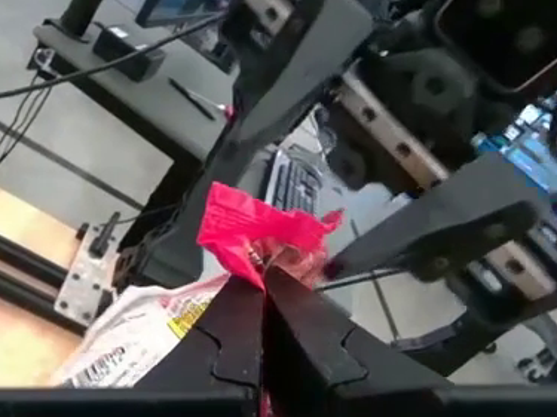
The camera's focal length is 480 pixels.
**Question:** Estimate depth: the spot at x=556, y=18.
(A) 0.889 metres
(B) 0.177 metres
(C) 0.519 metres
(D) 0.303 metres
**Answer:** B

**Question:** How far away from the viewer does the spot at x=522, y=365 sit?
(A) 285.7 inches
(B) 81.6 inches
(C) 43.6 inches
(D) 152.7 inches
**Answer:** D

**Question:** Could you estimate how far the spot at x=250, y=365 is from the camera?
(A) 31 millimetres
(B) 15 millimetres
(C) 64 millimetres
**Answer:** C

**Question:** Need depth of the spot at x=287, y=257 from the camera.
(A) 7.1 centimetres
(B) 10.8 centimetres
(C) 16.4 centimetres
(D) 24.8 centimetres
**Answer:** B

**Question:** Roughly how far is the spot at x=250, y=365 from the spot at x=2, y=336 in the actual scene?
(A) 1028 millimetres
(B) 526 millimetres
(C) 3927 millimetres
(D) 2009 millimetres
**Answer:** B

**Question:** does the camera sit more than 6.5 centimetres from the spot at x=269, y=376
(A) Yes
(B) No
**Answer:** A

